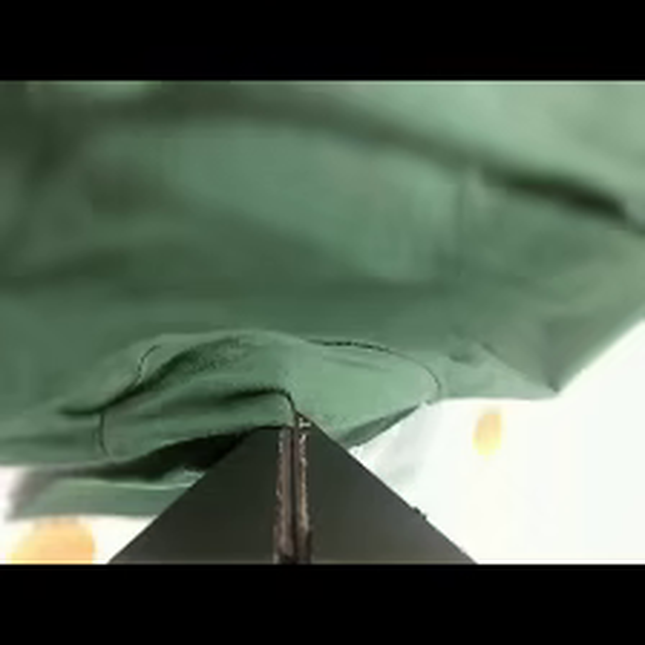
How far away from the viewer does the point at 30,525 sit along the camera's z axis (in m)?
0.278

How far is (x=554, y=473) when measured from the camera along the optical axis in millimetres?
553

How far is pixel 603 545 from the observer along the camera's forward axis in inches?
24.30

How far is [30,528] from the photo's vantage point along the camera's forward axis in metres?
0.279

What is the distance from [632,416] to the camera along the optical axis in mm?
634

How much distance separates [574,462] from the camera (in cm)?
57.4

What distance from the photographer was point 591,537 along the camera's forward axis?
0.603m

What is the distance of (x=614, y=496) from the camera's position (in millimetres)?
627
